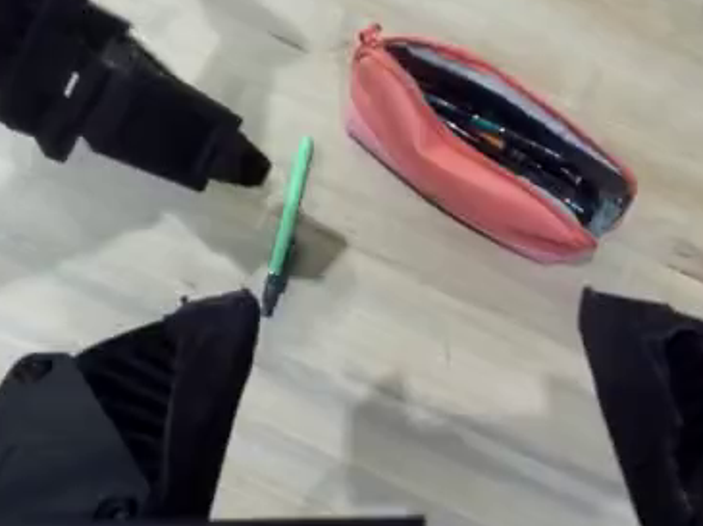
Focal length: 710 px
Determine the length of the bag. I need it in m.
0.227 metres

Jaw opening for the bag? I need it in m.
0.104 metres

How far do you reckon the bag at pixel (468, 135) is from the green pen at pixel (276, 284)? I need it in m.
0.181 metres

